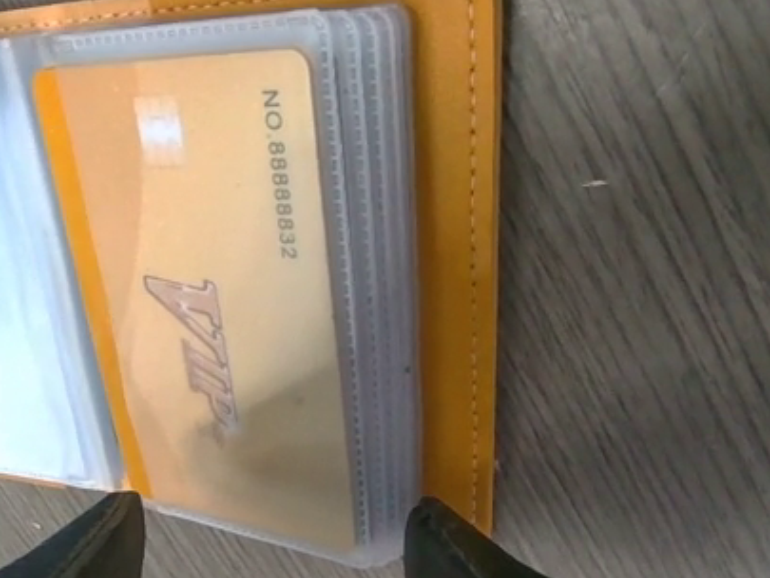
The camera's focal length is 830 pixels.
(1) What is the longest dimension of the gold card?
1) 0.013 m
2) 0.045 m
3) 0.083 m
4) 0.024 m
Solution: 3
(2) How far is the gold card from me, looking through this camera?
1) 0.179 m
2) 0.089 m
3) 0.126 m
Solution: 3
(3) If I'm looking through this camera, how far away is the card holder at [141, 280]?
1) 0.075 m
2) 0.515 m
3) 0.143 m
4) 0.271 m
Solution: 3
